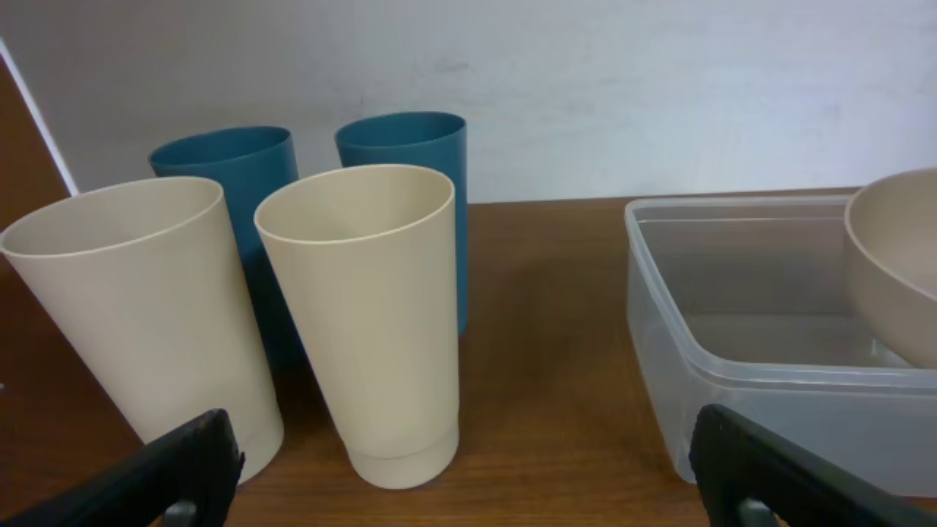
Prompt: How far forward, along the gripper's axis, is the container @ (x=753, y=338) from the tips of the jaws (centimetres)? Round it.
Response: around 23cm

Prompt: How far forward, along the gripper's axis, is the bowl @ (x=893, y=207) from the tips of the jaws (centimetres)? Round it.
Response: around 19cm

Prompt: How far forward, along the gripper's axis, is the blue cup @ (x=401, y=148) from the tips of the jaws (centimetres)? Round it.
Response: around 21cm

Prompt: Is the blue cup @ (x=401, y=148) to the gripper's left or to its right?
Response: left

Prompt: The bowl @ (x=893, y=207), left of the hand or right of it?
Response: right

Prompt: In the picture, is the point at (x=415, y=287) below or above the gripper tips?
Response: above

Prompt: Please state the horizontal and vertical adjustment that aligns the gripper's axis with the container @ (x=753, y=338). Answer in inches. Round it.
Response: right: 9in and down: 5in

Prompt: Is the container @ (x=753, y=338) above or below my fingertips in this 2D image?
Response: above

